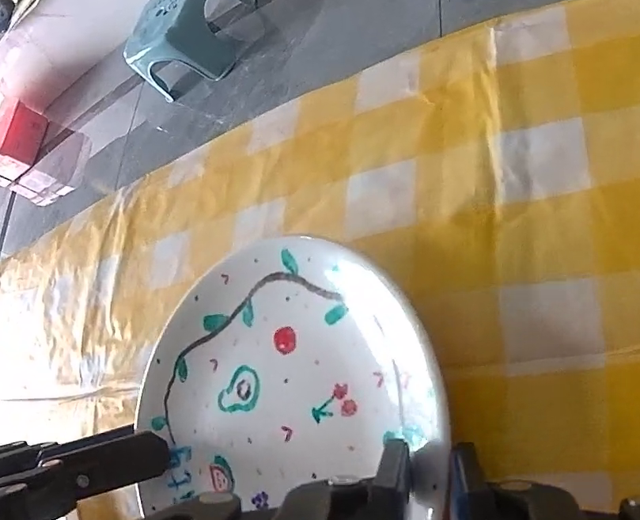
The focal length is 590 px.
Input: What's the depth of pixel (x=334, y=291) in this frame in centimeters? No need to be exact.
Output: 19
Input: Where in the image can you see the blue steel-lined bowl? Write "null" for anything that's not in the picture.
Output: null
Input: Give the pixel coordinates of a plate. Write "null" for anything that's not in the picture.
Output: (x=291, y=385)
